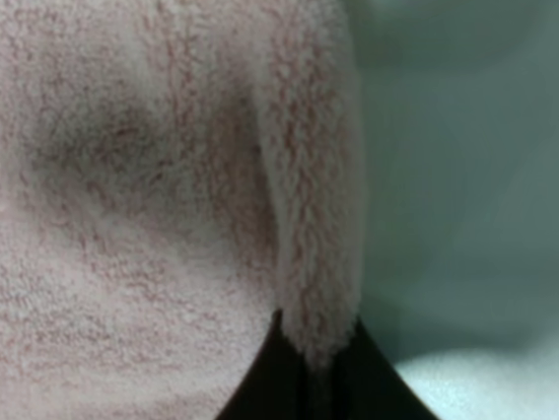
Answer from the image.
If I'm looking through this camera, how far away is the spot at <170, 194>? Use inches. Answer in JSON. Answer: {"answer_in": 4.4}
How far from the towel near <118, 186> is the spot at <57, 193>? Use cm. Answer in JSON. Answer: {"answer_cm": 1.2}
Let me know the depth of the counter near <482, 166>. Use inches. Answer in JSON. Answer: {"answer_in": 4.0}
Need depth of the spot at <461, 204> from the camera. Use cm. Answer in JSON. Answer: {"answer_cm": 10.4}
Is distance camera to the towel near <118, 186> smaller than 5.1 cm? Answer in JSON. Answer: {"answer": false}
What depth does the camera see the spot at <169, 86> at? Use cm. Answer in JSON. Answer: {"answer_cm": 10.5}
